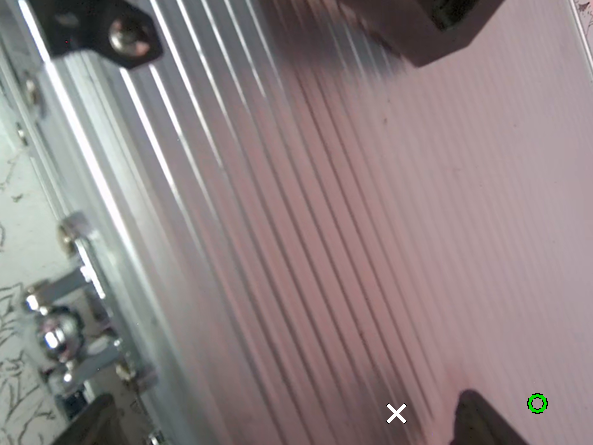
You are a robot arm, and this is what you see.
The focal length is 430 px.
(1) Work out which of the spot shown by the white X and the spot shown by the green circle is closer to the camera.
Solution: the spot shown by the white X
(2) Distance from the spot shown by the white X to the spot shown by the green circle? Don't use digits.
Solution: six centimetres
